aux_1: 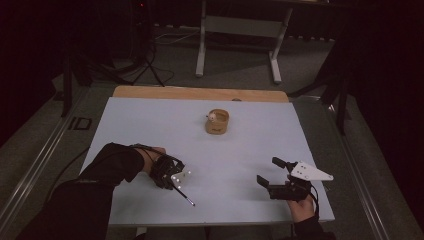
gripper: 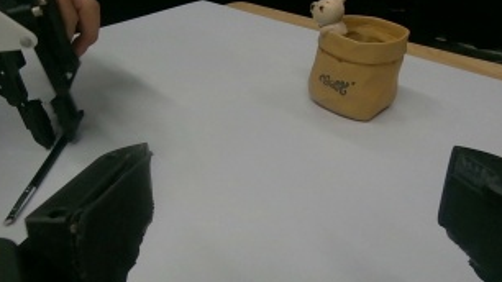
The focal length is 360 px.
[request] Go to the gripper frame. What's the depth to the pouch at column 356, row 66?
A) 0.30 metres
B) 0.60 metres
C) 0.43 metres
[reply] A
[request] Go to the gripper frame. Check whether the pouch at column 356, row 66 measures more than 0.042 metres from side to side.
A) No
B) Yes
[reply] B
